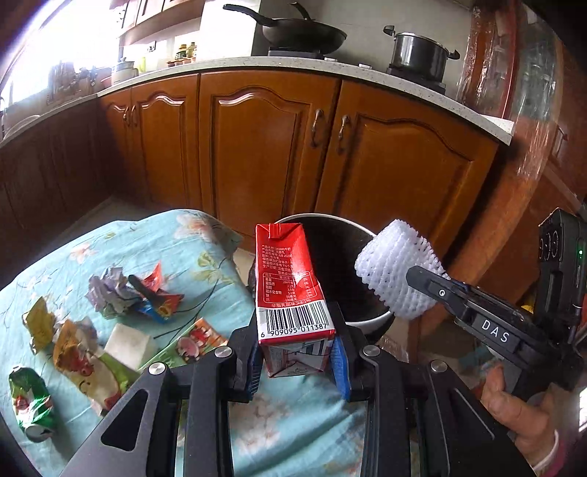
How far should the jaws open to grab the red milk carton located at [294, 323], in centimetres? 3.2
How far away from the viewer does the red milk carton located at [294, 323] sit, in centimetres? 9.6
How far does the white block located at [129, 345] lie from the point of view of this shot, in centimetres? 15.7
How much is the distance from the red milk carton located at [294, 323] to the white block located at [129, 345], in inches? 6.9
